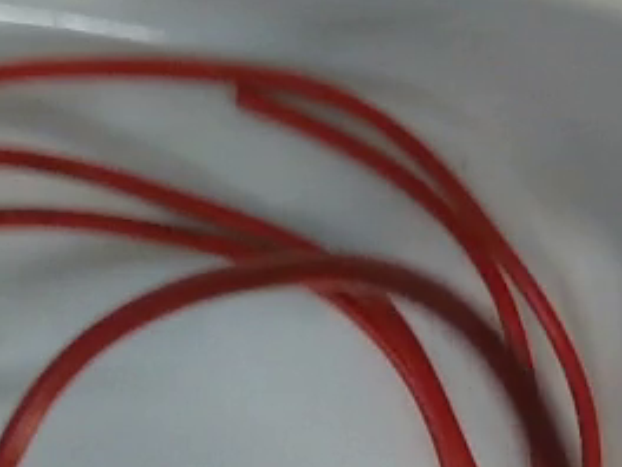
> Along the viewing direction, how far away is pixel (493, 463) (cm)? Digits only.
14.9
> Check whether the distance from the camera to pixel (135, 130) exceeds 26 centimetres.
no
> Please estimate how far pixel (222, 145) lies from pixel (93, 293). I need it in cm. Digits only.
2.9
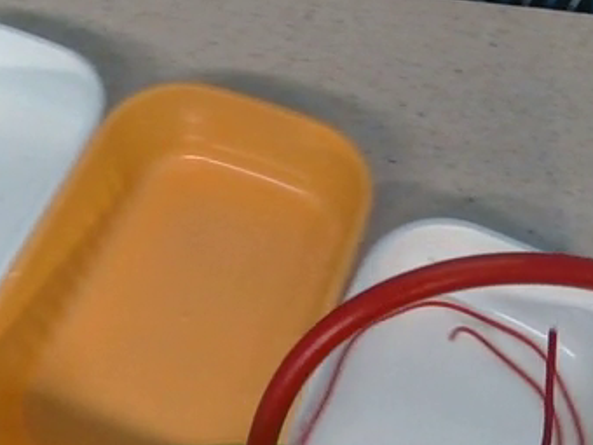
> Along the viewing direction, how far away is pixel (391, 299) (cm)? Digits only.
7.5
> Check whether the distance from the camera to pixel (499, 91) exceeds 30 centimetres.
yes
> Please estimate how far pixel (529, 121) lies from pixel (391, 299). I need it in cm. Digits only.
46.0
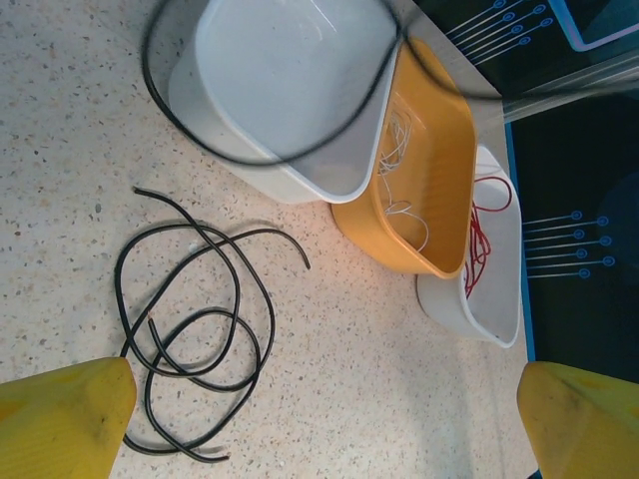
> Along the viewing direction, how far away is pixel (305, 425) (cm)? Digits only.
31.1
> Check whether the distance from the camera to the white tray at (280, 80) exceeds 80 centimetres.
no
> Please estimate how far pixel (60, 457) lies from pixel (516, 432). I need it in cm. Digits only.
69.0
